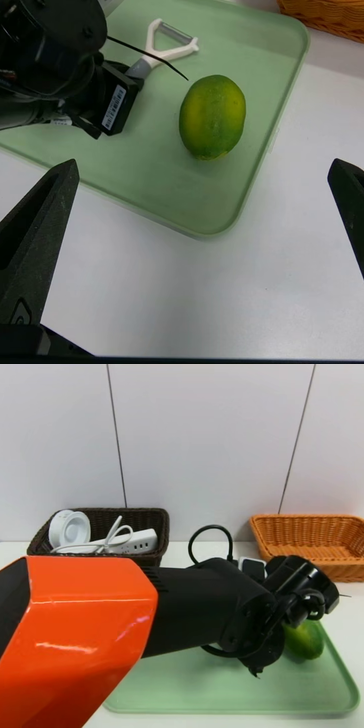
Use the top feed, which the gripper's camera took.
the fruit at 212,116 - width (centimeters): 6.2
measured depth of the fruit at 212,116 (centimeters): 29.3
